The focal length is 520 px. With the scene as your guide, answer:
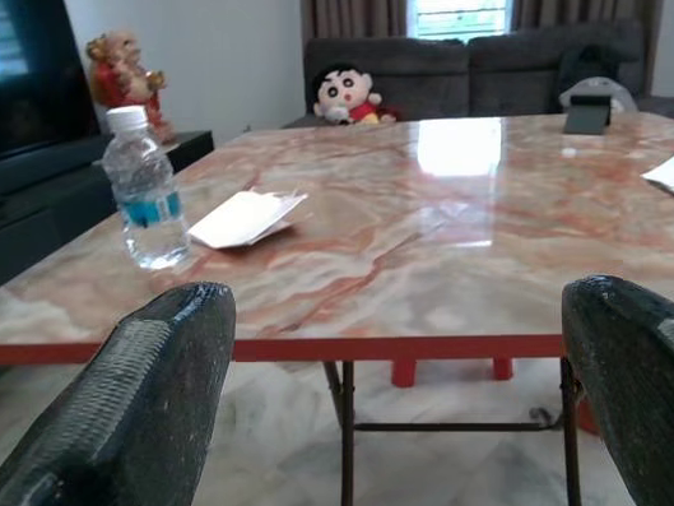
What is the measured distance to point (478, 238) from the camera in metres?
0.46

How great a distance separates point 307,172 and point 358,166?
2.92 inches

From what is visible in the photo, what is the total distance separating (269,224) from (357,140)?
505mm

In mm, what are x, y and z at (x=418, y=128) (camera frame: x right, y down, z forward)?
(160, -244, 1006)

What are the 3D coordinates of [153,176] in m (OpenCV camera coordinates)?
(-0.152, -0.064, 0.440)

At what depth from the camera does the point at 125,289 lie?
0.43 metres

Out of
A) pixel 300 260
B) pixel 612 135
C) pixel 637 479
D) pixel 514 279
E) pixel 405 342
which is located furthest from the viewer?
pixel 612 135

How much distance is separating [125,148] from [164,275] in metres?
0.11

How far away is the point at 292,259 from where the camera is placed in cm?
45.4

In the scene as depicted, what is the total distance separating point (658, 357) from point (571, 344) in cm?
3.1

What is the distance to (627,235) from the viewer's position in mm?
441

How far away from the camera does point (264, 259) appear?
460 mm

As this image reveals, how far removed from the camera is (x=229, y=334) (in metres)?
0.11

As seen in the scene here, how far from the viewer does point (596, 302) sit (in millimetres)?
85

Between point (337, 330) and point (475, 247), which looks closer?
point (337, 330)

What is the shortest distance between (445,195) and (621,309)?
52.5cm

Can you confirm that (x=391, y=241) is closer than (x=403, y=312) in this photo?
No

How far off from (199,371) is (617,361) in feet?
0.22

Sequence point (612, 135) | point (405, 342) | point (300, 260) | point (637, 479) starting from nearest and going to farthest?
point (637, 479)
point (405, 342)
point (300, 260)
point (612, 135)

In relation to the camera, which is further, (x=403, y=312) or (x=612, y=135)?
(x=612, y=135)

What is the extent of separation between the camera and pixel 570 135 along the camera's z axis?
84.5 cm

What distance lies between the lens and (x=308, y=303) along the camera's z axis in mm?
376

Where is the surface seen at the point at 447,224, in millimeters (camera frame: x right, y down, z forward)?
(109, -28, 502)
